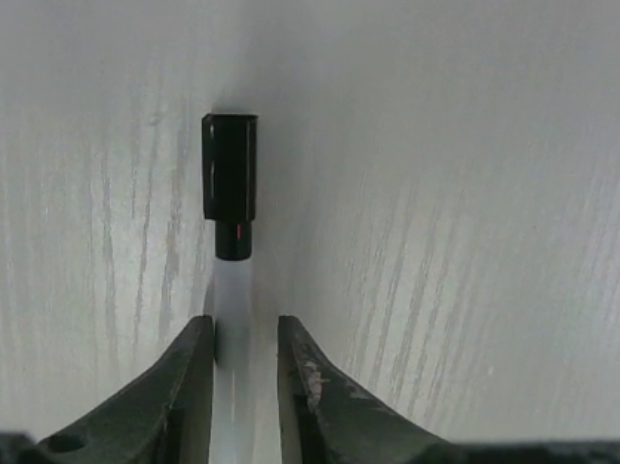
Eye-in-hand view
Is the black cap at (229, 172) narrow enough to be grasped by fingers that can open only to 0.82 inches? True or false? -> True
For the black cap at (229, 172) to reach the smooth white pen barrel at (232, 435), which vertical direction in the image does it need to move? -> Down
